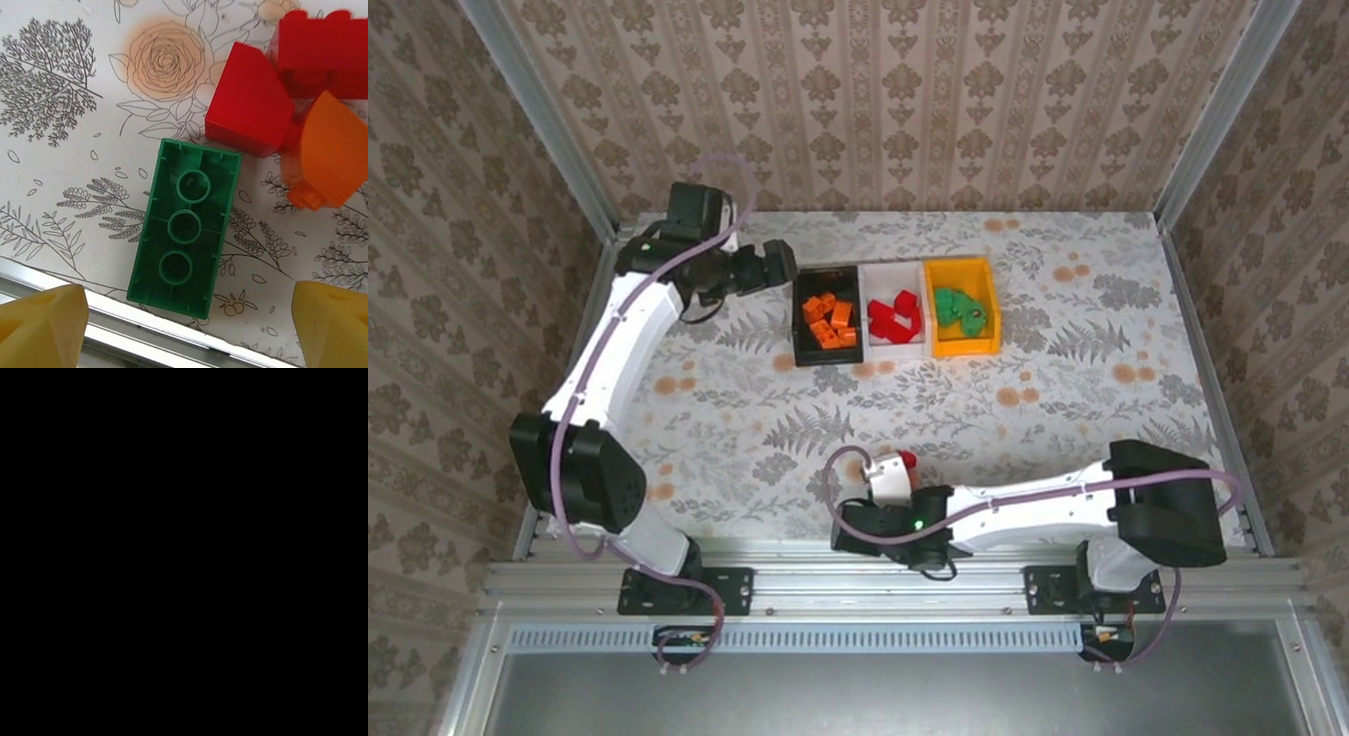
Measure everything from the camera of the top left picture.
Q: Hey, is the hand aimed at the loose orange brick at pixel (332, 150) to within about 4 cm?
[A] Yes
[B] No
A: [B]
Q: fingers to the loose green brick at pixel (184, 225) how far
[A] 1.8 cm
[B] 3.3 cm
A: [B]
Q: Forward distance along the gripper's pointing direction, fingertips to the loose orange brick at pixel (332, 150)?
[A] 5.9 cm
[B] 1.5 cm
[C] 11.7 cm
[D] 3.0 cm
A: [D]
